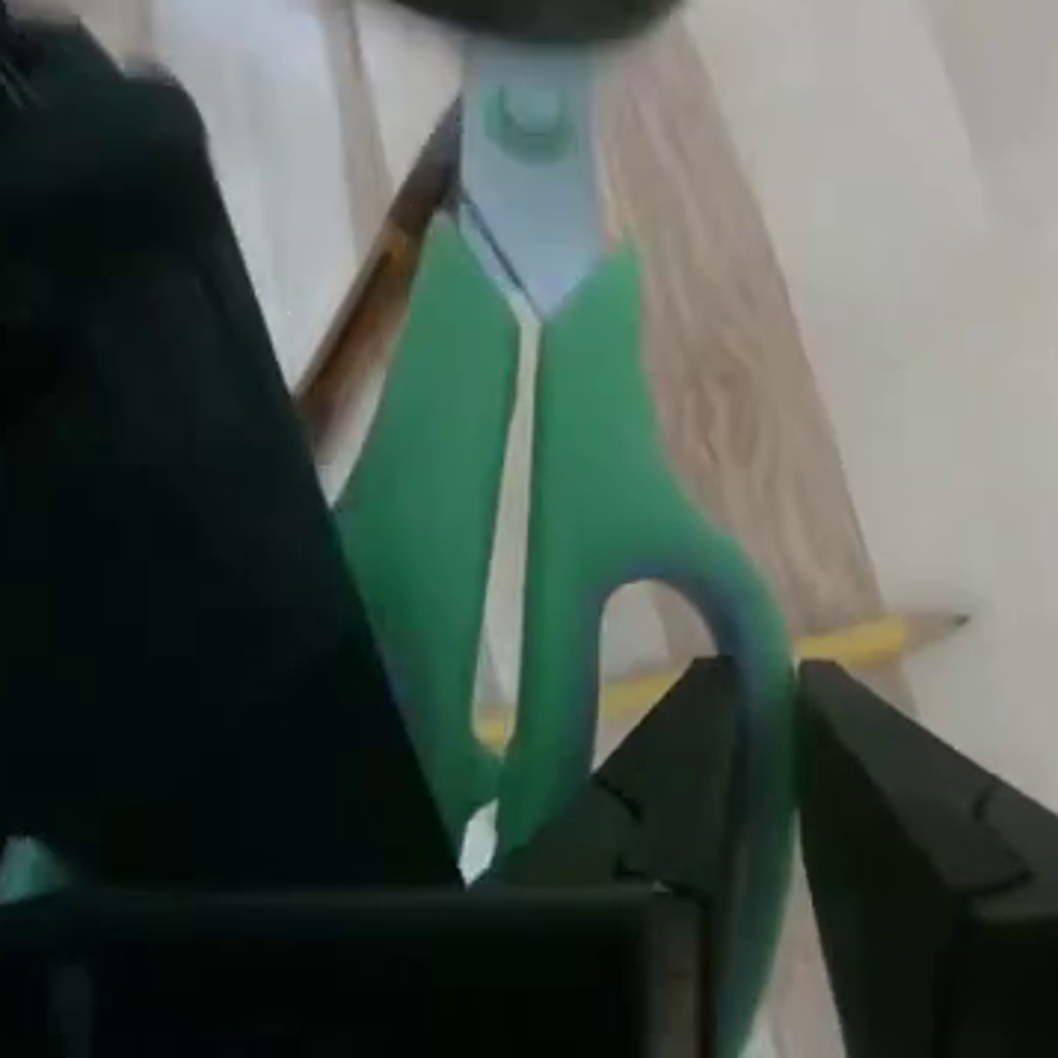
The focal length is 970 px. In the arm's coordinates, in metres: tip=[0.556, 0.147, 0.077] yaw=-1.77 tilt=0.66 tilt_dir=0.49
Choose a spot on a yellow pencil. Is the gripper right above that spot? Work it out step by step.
Yellow pencil: pixel (863, 644)
Going straight down, the gripper lands at: (921, 683)
Error right in the image ≈ -0.011 m
Error up in the image ≈ 0.007 m
Image right, in the arm's axes = (cos(yaw), sin(yaw)) = (cos(-1.77), sin(-1.77)) = (-0.198, -0.980)
Image up, in the arm's axes = (-sin(yaw), cos(yaw)) = (0.980, -0.198)
Move = error right × image right + error up × image up = -0.011 × (-0.198, -0.980) + 0.007 × (0.980, -0.198) = (0.009, 0.009) m
Target = tip + move = (0.556, 0.147) + (0.009, 0.009) = (0.565, 0.156) m
Distance to move = √(0.009² + 0.009²) = 0.013 m
Lined up (within 0.02 m)? 0.013 < 0.02, so yes
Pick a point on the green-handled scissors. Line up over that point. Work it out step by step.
Green-handled scissors: pixel (620, 529)
Going straight down, the gripper lands at: (921, 683)
Error right in the image ≈ -0.013 m
Error up in the image ≈ 0.018 m
Image right, in the arm's axes = (cos(yaw), sin(yaw)) = (cos(-1.77), sin(-1.77)) = (-0.198, -0.980)
Image up, in the arm's axes = (-sin(yaw), cos(yaw)) = (0.980, -0.198)
Move = error right × image right + error up × image up = -0.013 × (-0.198, -0.980) + 0.018 × (0.980, -0.198) = (0.020, 0.009) m
Target = tip + move = (0.556, 0.147) + (0.020, 0.009) = (0.576, 0.156) m
Distance to move = √(0.020² + 0.009²) = 0.022 m
Lined up before moving (within 0.02 m)? 0.022 ≥ 0.02, so no
